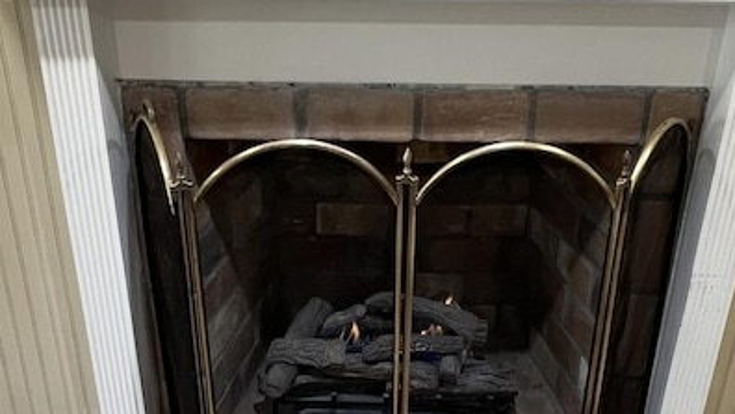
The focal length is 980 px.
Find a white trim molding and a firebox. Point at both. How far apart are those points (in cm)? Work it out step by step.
White trim molding: pixel (95, 232), depth: about 177.2 cm
Firebox: pixel (409, 318), depth: about 168.5 cm
Gap in the image plane: about 58.5 cm
Depth gap = 177.2 - 168.5 = 8.7 cm
Straight-line distance = sqrt(gap in the image plane^2 + depth gap^2) = sqrt(58.5^2 + 8.7^2) = 59.1 cm
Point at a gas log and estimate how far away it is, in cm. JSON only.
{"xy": [361, 370], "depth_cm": 186.0}
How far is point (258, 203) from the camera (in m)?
1.730
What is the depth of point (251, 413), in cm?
191.2
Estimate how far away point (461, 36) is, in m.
1.655
